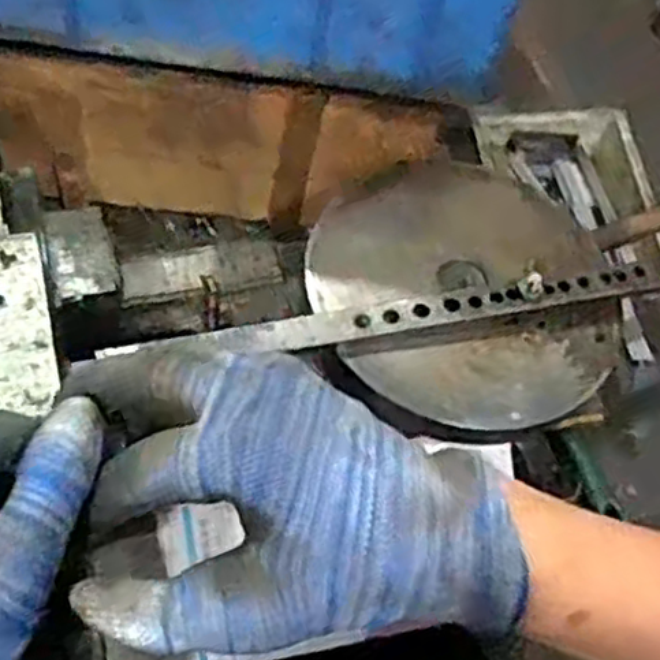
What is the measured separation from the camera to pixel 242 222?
71.4 cm

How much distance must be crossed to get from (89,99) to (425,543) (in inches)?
17.61

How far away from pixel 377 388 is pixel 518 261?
0.13 meters

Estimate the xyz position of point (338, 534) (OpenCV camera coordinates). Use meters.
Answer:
(0.002, 0.059, 0.258)

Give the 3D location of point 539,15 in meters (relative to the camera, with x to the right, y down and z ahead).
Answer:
(0.506, -0.776, 2.246)

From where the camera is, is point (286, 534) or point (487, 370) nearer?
point (286, 534)

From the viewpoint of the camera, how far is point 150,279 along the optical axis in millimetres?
550

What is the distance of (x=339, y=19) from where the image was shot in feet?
1.76

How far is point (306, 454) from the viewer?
0.26 meters

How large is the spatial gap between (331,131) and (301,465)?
0.42 meters

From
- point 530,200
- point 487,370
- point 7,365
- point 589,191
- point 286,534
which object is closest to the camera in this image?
point 286,534

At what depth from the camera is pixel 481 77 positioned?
56.0 cm

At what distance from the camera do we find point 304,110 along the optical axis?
604 mm

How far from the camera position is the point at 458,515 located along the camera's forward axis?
28.3 centimetres

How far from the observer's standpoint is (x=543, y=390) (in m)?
0.53

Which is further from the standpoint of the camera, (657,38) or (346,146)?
(657,38)

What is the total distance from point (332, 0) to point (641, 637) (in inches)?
15.05

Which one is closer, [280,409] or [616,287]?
[280,409]

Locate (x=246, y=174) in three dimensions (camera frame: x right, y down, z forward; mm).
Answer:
(-64, -119, 666)

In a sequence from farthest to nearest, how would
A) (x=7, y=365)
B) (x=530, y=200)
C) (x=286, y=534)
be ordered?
(x=530, y=200), (x=7, y=365), (x=286, y=534)

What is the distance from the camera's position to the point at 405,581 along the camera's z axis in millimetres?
269

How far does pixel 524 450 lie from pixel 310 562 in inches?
15.94

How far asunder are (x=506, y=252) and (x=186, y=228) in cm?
27.2
